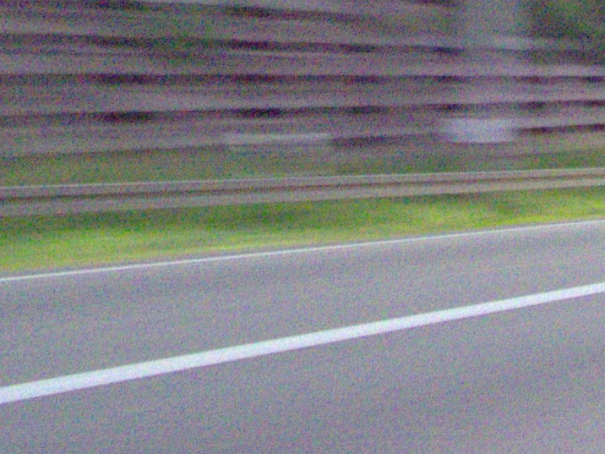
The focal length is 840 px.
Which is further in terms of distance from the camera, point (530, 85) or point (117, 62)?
point (530, 85)

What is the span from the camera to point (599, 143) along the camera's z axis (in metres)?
18.7

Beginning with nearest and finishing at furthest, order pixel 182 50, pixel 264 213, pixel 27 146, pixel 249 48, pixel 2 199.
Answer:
pixel 2 199 → pixel 264 213 → pixel 27 146 → pixel 182 50 → pixel 249 48

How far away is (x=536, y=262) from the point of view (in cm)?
896

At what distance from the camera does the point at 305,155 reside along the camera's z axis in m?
15.5

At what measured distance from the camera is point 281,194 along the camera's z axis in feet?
36.7

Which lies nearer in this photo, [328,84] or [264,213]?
[264,213]

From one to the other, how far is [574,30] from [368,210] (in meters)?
9.61

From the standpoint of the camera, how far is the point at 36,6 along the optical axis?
13586 mm

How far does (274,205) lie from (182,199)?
1.42 meters

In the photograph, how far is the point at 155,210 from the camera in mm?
11351

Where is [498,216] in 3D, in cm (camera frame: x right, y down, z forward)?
(311, -14, 1307)

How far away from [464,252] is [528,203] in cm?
440

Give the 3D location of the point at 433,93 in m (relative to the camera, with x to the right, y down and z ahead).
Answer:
(2.77, -2.70, 17.42)

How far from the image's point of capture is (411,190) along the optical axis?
40.1 feet

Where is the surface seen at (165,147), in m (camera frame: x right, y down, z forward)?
(-2.26, -1.30, 14.61)

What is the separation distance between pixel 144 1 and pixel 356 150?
15.4ft

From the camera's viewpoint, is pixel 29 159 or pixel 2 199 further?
pixel 29 159

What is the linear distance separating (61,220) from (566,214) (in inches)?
307

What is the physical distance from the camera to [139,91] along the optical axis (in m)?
14.2

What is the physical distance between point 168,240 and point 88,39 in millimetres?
5312

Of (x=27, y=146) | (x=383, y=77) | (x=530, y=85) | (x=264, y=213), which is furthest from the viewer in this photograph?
(x=530, y=85)

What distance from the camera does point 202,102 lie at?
14776 millimetres
